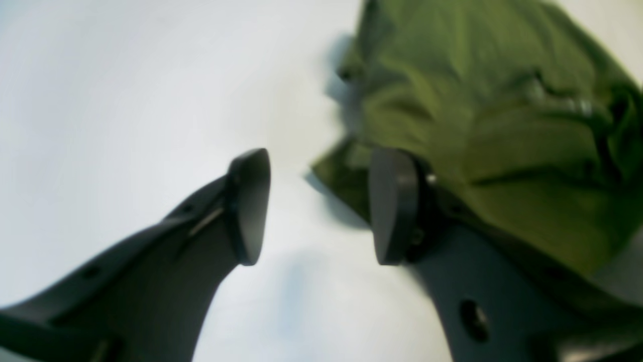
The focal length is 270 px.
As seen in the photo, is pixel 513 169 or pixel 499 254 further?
pixel 513 169

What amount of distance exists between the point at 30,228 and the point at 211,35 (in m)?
0.189

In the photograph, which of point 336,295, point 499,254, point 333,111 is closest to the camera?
point 499,254

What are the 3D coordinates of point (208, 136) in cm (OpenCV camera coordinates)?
(-8.5, -3.4, 19.6)

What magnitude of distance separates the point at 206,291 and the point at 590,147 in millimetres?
231

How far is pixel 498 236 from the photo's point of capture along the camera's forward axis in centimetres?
6.5

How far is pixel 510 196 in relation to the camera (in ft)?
0.583

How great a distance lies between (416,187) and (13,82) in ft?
1.022

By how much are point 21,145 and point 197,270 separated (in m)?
0.213

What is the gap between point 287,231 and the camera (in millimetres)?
170

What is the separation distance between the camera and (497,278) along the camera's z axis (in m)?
0.061

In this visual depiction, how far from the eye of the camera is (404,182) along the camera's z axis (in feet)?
0.271

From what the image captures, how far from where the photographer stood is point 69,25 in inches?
9.27

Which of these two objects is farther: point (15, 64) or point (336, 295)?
point (15, 64)

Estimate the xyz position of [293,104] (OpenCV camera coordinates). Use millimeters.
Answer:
(-26, -61, 210)

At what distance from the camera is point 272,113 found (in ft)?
0.677

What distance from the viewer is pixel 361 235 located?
6.68 inches

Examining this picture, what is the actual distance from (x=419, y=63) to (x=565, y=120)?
0.340 feet

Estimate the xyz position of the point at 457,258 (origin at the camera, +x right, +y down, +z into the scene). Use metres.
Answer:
(0.035, 0.020, 0.074)

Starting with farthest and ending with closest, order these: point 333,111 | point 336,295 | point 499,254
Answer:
point 333,111
point 336,295
point 499,254

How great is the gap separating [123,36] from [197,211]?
0.247 meters

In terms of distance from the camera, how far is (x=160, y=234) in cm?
6.6

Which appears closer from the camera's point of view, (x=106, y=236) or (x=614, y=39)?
(x=106, y=236)
